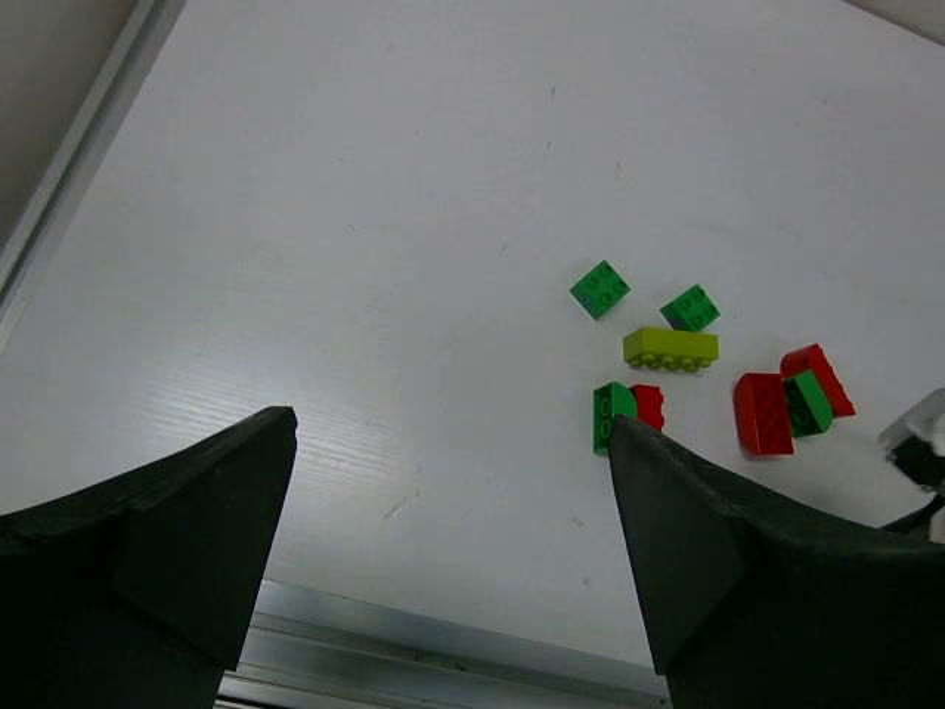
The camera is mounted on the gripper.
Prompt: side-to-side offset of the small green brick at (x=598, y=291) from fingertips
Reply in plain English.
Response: 3.9 inches right to line up with the small green brick at (x=598, y=291).

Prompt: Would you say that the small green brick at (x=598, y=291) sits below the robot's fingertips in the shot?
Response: No.

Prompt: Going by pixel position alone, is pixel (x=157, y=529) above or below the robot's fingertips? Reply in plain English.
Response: Pixel (x=157, y=529) appears below the robot's fingertips in the 2D image.

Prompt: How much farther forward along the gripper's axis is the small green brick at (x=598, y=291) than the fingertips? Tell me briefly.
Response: 9.3 inches.

